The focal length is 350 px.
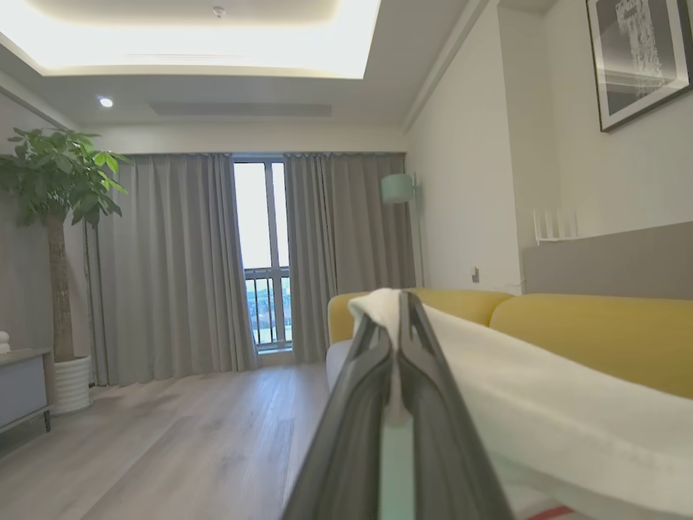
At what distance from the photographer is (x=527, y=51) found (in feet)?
5.704

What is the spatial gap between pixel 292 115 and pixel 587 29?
7.946 feet

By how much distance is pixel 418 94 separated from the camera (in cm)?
293.7

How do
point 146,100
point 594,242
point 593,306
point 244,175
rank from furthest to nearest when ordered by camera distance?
point 244,175
point 146,100
point 594,242
point 593,306

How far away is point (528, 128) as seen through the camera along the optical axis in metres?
1.709

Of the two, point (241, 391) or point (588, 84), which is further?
point (241, 391)

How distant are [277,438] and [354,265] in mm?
1926

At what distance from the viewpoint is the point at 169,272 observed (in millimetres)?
3336

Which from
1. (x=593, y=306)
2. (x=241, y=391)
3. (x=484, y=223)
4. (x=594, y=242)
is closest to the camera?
(x=593, y=306)

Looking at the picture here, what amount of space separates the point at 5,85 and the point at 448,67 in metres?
2.952

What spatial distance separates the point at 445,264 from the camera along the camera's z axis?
2.692m

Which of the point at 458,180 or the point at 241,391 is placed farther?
the point at 241,391

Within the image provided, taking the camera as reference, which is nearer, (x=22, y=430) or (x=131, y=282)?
(x=22, y=430)

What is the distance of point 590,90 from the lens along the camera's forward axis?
1474 mm

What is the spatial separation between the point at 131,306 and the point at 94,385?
0.719 m

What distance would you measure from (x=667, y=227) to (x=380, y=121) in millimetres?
2865

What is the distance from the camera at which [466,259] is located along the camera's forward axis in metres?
2.274

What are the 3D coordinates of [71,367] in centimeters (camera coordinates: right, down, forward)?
(-180.6, 70.9, 246.7)

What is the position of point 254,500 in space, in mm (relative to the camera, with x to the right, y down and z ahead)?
(-339, 885, 1291)

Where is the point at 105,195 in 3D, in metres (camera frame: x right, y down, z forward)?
(-1.656, -0.445, 2.644)

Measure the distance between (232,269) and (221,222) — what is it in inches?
17.76

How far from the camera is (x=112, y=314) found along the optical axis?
3.228 m

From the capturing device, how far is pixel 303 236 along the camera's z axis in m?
3.459
